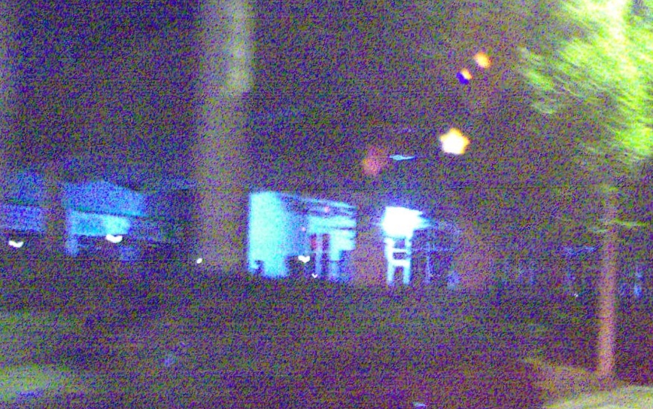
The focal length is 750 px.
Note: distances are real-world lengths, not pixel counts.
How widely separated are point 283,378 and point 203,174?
6.55 metres

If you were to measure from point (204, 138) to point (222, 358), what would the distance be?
705cm

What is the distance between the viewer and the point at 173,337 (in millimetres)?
6939

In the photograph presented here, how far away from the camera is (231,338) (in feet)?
26.0

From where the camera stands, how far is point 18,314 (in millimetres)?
6450

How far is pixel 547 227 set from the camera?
942cm

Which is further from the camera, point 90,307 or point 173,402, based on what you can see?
point 90,307

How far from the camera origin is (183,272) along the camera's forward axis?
9.88 meters

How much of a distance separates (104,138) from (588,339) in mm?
15451

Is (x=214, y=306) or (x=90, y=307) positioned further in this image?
(x=214, y=306)

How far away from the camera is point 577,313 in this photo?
1457 centimetres

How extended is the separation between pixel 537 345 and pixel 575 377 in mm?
978

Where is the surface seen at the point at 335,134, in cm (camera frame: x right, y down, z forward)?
(9, -86, 992)

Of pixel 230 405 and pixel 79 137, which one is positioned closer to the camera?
pixel 230 405

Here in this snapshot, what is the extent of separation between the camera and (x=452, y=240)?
1017 centimetres

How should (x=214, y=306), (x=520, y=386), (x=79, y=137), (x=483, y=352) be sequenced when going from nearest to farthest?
(x=214, y=306) < (x=520, y=386) < (x=483, y=352) < (x=79, y=137)

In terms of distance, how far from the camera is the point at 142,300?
8.85m

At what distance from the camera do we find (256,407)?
6.83 m

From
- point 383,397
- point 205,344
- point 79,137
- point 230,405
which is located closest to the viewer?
point 230,405

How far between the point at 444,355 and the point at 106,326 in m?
4.85

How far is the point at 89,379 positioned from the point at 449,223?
6.05 meters

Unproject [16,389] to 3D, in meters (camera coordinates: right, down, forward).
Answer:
(-2.11, 1.19, 4.77)

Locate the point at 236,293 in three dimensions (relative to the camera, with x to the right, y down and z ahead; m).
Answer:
(-1.12, 1.06, 9.20)
